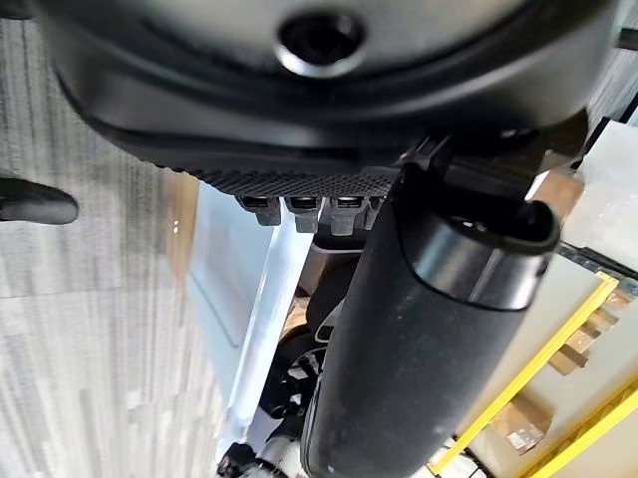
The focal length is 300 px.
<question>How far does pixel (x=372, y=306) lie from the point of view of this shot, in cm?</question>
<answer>approximately 6.2 cm</answer>
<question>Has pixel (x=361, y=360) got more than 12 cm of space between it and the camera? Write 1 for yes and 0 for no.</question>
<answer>0</answer>
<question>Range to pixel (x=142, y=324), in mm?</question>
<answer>approximately 722 mm</answer>
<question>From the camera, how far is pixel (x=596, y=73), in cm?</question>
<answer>approximately 4.2 cm</answer>
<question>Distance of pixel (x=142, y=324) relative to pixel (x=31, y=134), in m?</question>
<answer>approximately 0.445 m</answer>
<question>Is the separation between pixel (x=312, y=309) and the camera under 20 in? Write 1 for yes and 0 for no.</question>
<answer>1</answer>
